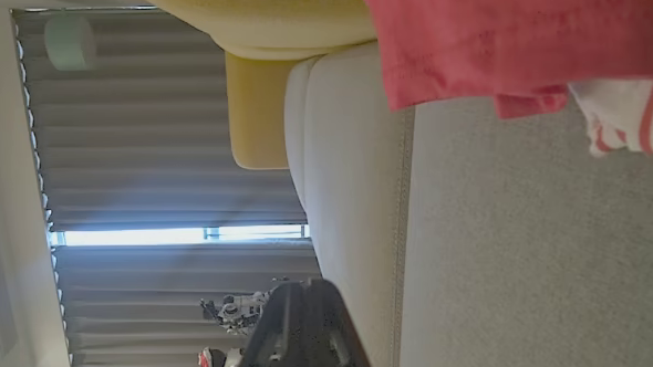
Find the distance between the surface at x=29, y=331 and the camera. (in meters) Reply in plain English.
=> The distance from the camera to the surface at x=29, y=331 is 3.80 metres.
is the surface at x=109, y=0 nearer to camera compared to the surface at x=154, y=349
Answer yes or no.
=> yes
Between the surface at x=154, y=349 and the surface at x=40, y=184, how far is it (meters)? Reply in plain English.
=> The distance separating the surface at x=40, y=184 and the surface at x=154, y=349 is roughly 1.50 metres.
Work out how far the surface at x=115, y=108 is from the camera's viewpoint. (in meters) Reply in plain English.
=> From the lens, the surface at x=115, y=108 is about 3.81 metres away.
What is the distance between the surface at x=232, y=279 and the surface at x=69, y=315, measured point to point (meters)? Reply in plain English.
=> The 3D distance between the surface at x=232, y=279 and the surface at x=69, y=315 comes to 1.28 metres.
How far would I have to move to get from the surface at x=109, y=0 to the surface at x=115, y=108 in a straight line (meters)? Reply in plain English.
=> Between the surface at x=109, y=0 and the surface at x=115, y=108, the distance is 0.74 metres.
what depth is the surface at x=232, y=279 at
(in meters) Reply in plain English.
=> The photo places the surface at x=232, y=279 at a depth of 4.11 metres.
